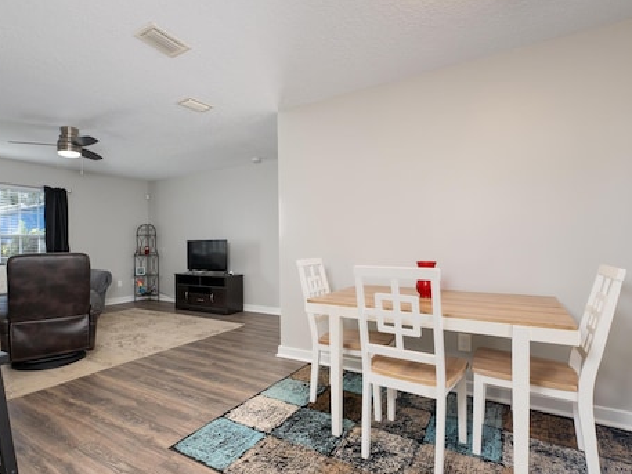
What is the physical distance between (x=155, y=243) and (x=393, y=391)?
5821 mm

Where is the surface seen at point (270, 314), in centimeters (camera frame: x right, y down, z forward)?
(-74, 119, 521)

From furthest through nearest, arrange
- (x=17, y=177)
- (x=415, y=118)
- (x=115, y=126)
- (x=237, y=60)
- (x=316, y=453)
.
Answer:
(x=17, y=177) → (x=115, y=126) → (x=415, y=118) → (x=237, y=60) → (x=316, y=453)

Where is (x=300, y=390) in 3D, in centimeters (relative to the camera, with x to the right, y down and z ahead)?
(-13, 114, 254)

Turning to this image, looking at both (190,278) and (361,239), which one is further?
(190,278)

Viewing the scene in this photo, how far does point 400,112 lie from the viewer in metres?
2.89

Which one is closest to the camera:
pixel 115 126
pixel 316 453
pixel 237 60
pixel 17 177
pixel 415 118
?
pixel 316 453

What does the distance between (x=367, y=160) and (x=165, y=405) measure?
7.96 ft

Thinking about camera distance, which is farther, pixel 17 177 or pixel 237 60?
pixel 17 177

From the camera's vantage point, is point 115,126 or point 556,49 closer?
point 556,49

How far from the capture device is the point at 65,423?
6.21 feet

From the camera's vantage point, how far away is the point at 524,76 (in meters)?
2.56

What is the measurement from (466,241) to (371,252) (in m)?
0.70

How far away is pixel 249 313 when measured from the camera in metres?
5.31

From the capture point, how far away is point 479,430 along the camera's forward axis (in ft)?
6.20

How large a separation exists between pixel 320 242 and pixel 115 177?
487cm

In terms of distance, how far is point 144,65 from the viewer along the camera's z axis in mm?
2358

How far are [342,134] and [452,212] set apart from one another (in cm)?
112

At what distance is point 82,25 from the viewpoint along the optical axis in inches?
73.4

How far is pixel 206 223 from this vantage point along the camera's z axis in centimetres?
597

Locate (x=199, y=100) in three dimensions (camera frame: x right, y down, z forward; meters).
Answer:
(-1.06, -1.23, 3.00)

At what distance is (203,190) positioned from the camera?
236 inches

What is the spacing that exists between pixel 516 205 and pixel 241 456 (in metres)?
2.33
